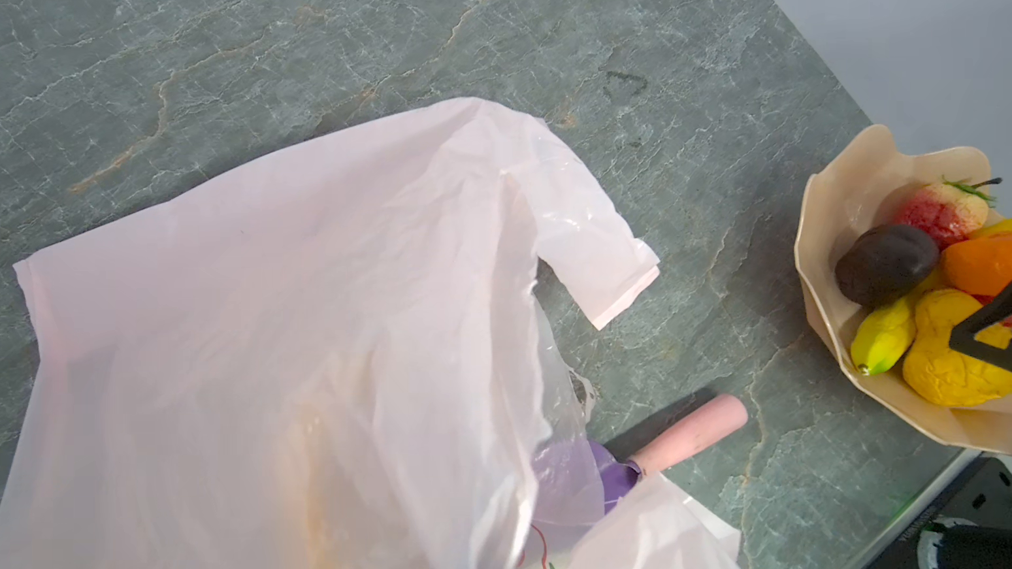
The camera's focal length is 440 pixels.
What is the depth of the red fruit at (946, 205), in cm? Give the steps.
Real size ≈ 4.8 cm
Edges: (929, 236), (959, 183)
Apparent size = sqrt((959 - 929)^2 + (236 - 183)^2) = 61 px
Distance = focal length * real size / apparent size = 440 * 4.8 / 61 = 34.6 cm
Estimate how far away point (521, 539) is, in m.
0.088
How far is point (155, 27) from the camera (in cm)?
36.8
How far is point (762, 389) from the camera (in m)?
0.358
